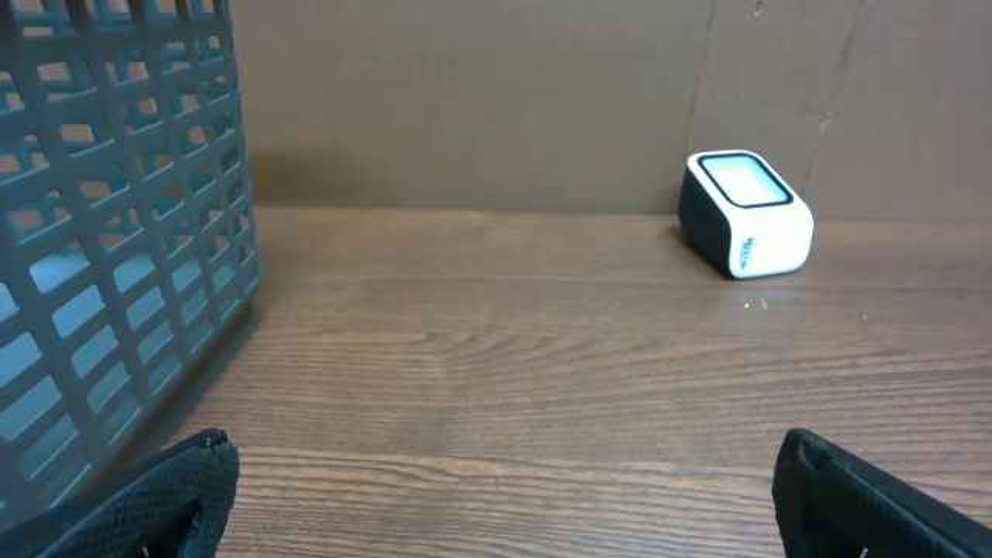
how far is the grey plastic basket seen at column 110, row 233 away from the gripper tips
I need it in millimeters.

~245 mm

